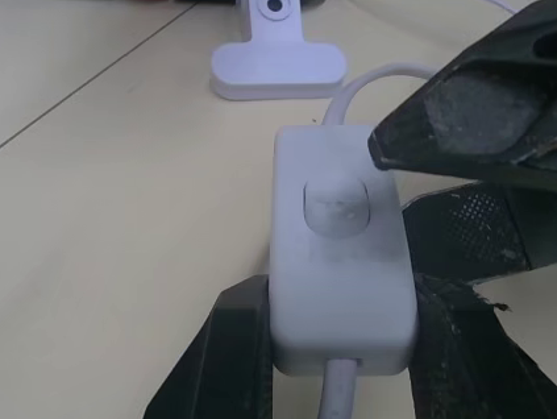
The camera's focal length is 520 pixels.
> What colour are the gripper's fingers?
The gripper's fingers are dark, close to black.
> From where this photo was taken, how far away is the spot at <399, 229>? (in millimetres) A rough figure will do. Number only.
88
> I'd like to know which is nearer the camera: the spot at <271, 49> or the spot at <366, 273>.
spot at <366, 273>
> Seen from the camera, which is farther off, the spot at <120, 28> or the small white switch at pixel <336, 253>?
spot at <120, 28>
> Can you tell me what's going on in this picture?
Dark gripper fingers are positioned around a white, rounded box with a button on top and a cord coming out of each end. It is over a pale, cream-coloured surface with a thin dark line running across it at the left. Part of a white clip-like object can be seen behind it.
> The spot at <539, 84> — depth? (in millimetres) A rough figure will do. Number only.
67
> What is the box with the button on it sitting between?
It is between the gripper's fingers.
